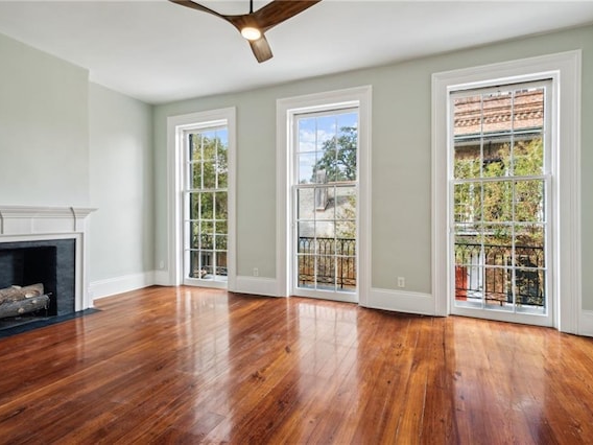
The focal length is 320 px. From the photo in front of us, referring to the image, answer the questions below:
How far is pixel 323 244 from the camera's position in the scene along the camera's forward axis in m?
4.41

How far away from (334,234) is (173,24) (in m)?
2.94

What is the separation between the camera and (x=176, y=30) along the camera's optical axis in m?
3.19

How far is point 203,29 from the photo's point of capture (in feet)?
10.4

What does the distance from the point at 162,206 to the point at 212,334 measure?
301cm

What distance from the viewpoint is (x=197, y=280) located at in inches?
206

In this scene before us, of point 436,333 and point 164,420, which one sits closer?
point 164,420

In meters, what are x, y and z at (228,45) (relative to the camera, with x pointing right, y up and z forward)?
(-0.73, 1.90, 3.44)

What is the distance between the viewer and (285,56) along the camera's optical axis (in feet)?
12.0

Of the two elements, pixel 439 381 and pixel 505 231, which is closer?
pixel 439 381

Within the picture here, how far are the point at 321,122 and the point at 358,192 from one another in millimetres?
1150

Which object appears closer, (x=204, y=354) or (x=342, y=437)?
(x=342, y=437)

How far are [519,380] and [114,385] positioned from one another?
2772 millimetres

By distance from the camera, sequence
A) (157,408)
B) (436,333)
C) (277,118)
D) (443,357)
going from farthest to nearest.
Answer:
(277,118), (436,333), (443,357), (157,408)

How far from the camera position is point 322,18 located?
2.94 m

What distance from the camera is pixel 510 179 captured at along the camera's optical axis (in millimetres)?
3389

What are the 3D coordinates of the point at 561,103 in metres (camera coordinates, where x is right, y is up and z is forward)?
(2.62, 1.17, 3.06)

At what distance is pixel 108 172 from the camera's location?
4.74 metres

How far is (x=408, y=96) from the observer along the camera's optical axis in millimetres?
3740

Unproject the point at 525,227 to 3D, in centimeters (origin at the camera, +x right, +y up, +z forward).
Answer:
(247, -5, 335)

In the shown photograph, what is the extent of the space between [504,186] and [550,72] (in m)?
1.18

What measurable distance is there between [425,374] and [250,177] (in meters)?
3.41

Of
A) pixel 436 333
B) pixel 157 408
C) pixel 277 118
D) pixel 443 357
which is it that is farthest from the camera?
pixel 277 118
